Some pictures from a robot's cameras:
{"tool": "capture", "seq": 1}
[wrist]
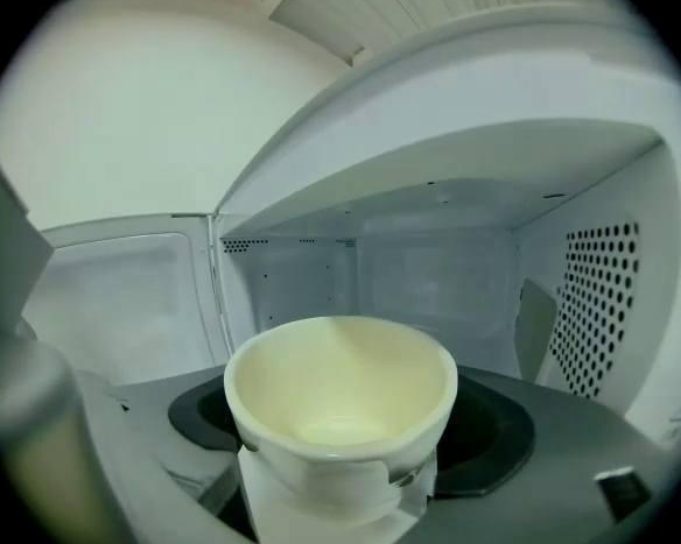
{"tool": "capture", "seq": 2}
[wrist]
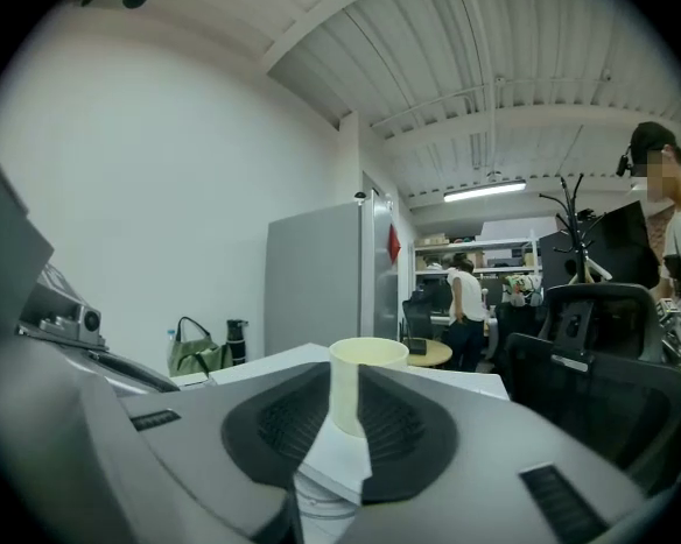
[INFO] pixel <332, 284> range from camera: 0.652 metres
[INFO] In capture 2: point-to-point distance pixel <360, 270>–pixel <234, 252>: 0.644 metres
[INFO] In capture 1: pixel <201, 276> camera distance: 0.190 metres
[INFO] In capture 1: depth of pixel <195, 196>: 0.570 metres
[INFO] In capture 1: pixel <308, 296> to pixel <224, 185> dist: 0.693 metres
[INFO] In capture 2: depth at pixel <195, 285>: 0.661 metres
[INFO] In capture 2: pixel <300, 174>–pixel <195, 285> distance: 0.976 metres
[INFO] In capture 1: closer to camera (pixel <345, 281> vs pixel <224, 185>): pixel <345, 281>
